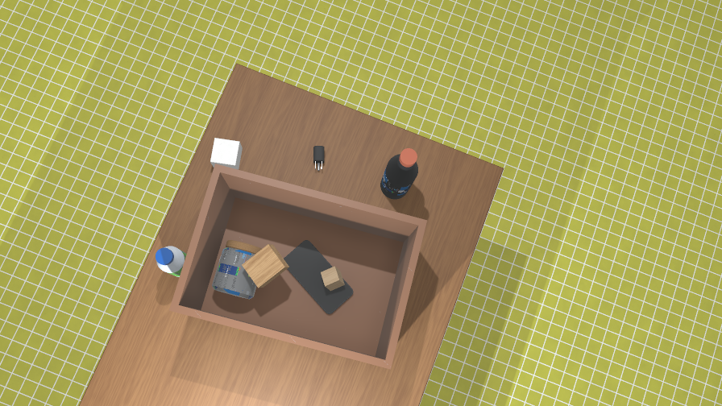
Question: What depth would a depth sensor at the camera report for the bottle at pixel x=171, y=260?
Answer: 1.22 m

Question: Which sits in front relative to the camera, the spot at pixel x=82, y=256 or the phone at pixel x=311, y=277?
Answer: The phone at pixel x=311, y=277

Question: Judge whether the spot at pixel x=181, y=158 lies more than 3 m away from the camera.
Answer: No

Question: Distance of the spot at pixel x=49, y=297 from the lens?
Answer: 1.93 m

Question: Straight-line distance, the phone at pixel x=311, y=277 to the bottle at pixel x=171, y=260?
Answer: 0.28 m

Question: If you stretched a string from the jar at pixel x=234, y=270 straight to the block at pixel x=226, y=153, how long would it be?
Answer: 0.24 m

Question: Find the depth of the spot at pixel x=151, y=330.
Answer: 1.34 m

